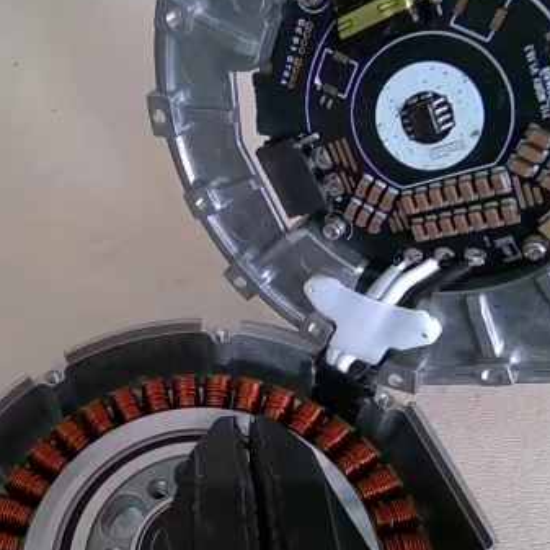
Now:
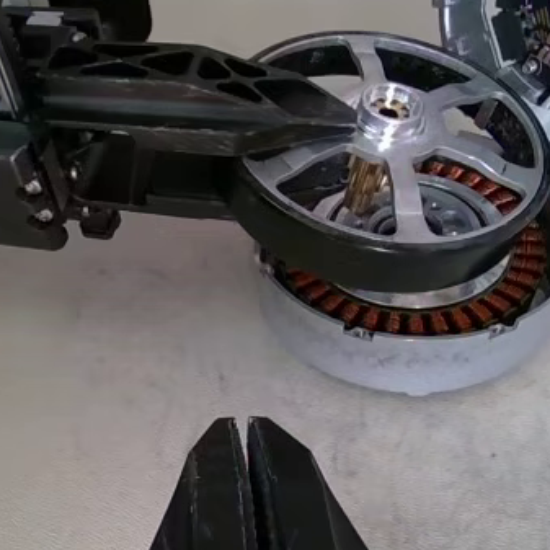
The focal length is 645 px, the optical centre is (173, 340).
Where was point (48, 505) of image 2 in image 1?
out of view
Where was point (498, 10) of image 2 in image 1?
[263, 139]
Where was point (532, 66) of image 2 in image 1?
[338, 227]
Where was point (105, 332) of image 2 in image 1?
out of view
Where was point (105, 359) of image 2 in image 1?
out of view
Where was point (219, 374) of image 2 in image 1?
out of view
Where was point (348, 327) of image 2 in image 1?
out of view
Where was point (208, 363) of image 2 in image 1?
out of view
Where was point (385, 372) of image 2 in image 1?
out of view
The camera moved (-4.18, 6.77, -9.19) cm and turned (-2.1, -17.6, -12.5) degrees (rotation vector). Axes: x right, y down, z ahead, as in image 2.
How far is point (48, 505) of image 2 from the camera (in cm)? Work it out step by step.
Same point in image 1: out of view, so can't triangulate
Depth: about 18.1 cm
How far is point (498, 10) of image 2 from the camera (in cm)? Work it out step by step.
Same point in image 1: (263, 139)
Lens distortion: small
With the camera's turn undone = (263, 139) rotated by (2.1, 17.6, 12.5) degrees = (534, 140)
Shift in y = 140 - 10 = 130 px
Pixels from centre = 140 - 340 = -200 px
Depth = (focal length * move down - pixels from centre * move ahead) / shift = (645 * 6.77 - (-200) * (-9.19)) / 130 = (4366.65 - 1838) / 130 = 2528.65 / 130 = 19.5 cm
